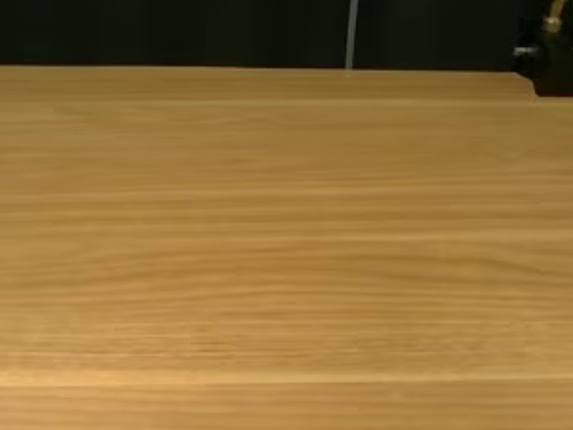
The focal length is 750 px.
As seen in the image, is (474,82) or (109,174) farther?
(474,82)

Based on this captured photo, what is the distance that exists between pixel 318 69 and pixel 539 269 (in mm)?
326

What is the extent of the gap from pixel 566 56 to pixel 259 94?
23.0 centimetres

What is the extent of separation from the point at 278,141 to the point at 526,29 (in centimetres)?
25.0

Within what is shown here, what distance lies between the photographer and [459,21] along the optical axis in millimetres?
649

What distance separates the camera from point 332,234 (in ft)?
1.340

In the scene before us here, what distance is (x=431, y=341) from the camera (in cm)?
33.8

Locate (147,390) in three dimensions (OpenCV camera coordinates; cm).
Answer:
(-5.8, 7.3, 30.1)

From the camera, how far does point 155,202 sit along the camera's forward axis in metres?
0.428

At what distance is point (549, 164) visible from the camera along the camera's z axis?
49.3cm

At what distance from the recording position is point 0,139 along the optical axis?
482 mm

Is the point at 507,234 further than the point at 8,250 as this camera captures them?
Yes

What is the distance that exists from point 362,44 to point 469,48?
92 mm

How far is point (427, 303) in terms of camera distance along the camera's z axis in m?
0.362

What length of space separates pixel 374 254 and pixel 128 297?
0.130 m

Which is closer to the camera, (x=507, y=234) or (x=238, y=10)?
(x=507, y=234)

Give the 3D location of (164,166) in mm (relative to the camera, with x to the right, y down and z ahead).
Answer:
(-76, -30, 464)

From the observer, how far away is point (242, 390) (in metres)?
0.305

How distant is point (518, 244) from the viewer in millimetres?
411

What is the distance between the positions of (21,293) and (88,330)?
0.044 meters

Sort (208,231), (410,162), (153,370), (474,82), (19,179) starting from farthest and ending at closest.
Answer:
(474,82) → (410,162) → (19,179) → (208,231) → (153,370)

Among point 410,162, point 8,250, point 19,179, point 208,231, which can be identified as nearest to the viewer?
point 8,250

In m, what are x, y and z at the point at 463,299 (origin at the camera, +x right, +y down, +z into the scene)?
(0.086, 0.042, 0.366)
